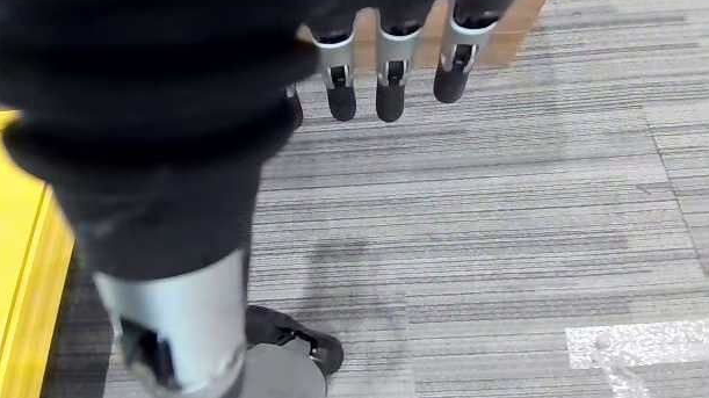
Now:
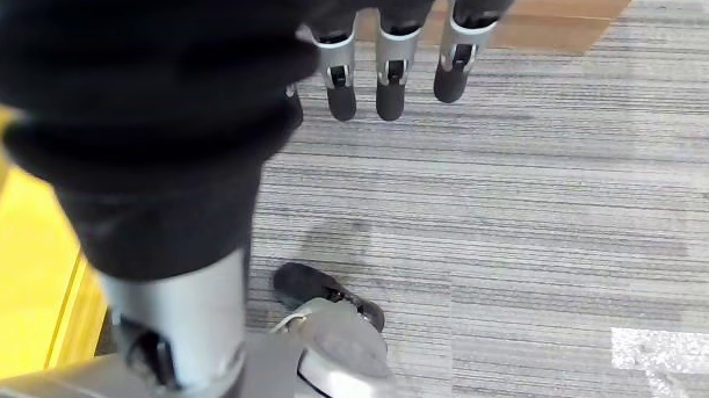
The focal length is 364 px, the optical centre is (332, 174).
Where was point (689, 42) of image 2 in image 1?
[606, 42]
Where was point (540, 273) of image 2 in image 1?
[491, 282]
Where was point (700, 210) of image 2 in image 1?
[635, 201]
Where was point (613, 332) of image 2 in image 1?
[567, 333]
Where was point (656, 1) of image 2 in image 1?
[570, 8]
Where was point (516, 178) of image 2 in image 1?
[459, 191]
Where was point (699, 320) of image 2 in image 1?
[649, 311]
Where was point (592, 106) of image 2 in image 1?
[521, 113]
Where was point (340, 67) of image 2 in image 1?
on the gripper
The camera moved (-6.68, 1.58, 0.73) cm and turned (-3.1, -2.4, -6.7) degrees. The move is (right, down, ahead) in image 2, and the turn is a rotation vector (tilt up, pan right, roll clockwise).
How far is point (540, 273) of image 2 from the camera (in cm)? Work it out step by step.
In image 1: (491, 282)
Lens distortion: small
Corrected for the turn = (491, 282) rotated by (3.1, 2.4, 6.7) degrees = (494, 281)
Disparity in x = 494 − 540 = -46 px
Pixels from centre = 494 − 332 = 162 px
Depth = (focal length × move right − pixels from centre × move ahead) ÷ disparity = (364 × (-6.68) − 162 × 0.73) ÷ (-46) = (-2431.52 − 118.26) ÷ (-46) = -2549.78 ÷ (-46) = 55.4 cm
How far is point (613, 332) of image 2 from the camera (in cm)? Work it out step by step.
In image 1: (567, 333)
Lens distortion: small
Corrected for the turn = (567, 333) rotated by (3.1, 2.4, 6.7) degrees = (564, 341)
Disparity in x = 564 − 613 = -49 px
Pixels from centre = 564 − 332 = 232 px
Depth = (focal length × move right − pixels from centre × move ahead) ÷ disparity = (364 × (-6.68) − 232 × 0.73) ÷ (-49) = (-2431.52 − 169.36) ÷ (-49) = -2600.88 ÷ (-49) = 53.1 cm
